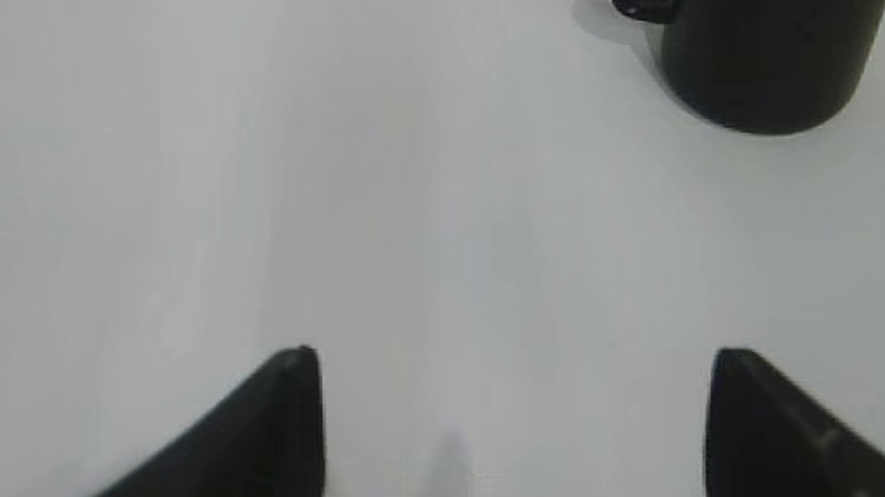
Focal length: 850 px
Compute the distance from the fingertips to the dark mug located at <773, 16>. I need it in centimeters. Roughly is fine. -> 25 centimeters
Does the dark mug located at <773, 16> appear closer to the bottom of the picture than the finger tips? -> no
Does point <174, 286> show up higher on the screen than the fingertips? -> yes
